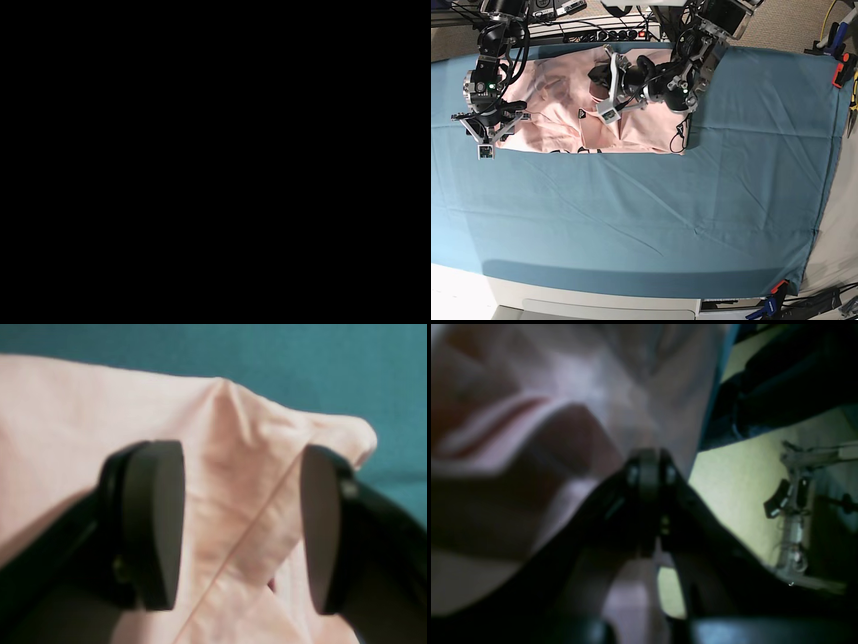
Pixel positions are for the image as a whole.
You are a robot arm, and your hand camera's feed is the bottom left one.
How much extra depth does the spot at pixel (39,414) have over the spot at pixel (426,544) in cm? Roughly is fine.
5 cm
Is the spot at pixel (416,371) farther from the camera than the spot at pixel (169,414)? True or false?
true
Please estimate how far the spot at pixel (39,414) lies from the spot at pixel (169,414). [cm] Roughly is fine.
4 cm
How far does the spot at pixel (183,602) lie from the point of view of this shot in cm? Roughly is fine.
16 cm
